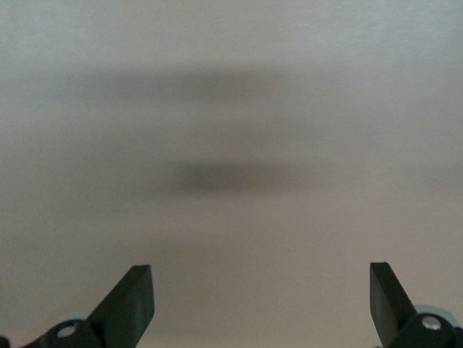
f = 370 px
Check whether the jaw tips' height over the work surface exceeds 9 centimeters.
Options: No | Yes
Yes
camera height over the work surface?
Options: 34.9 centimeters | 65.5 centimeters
34.9 centimeters
